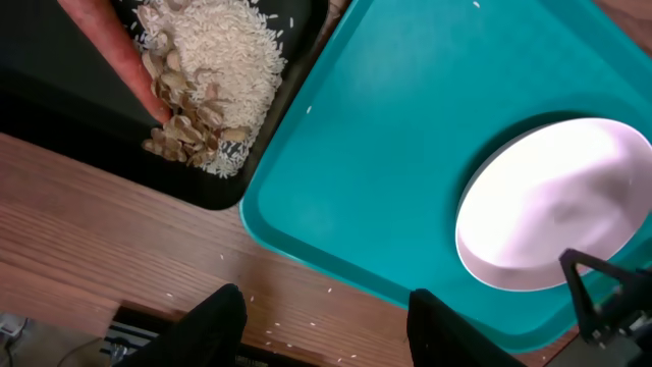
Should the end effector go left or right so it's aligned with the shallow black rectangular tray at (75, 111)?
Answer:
left
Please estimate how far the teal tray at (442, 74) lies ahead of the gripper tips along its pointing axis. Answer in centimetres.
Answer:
20.1 centimetres
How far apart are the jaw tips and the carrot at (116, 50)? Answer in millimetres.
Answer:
225 millimetres
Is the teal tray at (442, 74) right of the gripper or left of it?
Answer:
right
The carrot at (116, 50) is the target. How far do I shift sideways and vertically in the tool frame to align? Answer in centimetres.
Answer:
left by 14.1 centimetres, up by 5.6 centimetres
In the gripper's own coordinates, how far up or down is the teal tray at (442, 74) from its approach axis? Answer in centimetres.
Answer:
up by 3.5 centimetres
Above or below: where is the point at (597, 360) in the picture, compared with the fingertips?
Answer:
below
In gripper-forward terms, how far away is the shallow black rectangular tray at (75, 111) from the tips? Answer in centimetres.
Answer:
18.5 centimetres
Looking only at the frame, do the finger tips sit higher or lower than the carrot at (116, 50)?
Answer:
lower
